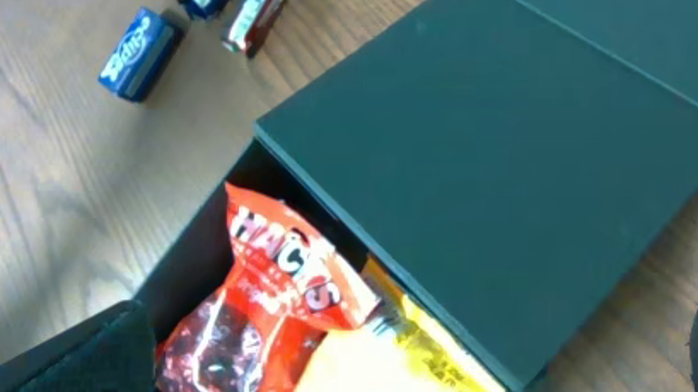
The depth at the lid @ <506, 142> is 31 centimeters.
The sideways correction needed to align the end effector with the lid @ <506, 142> is 5 centimeters right.
Compared with the fingertips, the packet @ <292, 295> sits off to the side by 7 centimeters left.
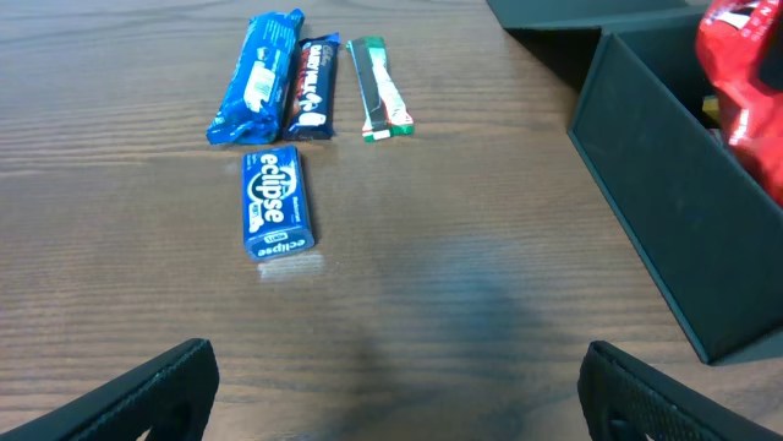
The depth at the blue Eclipse pack @ <275, 216> is 24 centimeters.
The sideways correction needed to align the end effector with the blue Eclipse pack @ <275, 216> is 7 centimeters left.
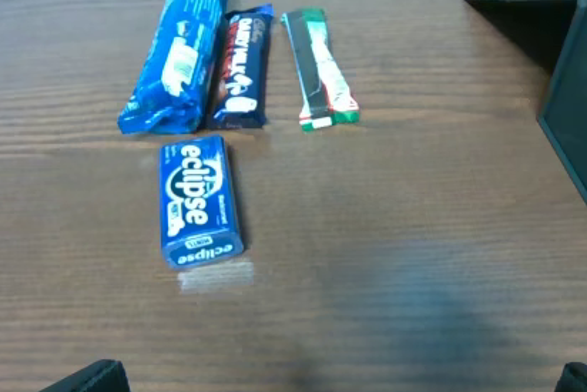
The depth at the blue Eclipse pack @ <201, 235> is 23 centimeters.
The sideways correction needed to align the end effector with the blue Eclipse pack @ <201, 235> is 7 centimeters left.
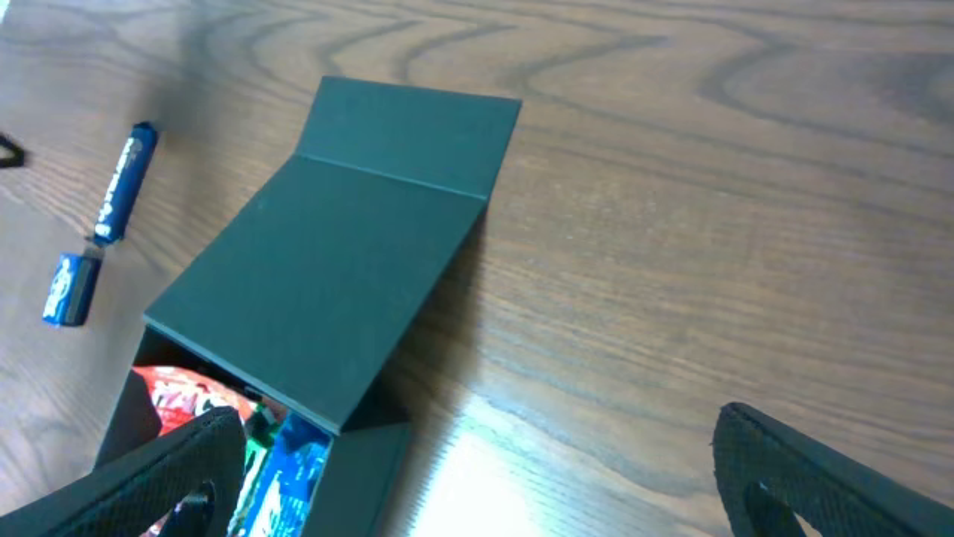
The depth at the lid @ <292, 303> is 33 centimeters.
The sideways correction needed to align the end effector with the lid @ <292, 303> is 13 centimeters left.
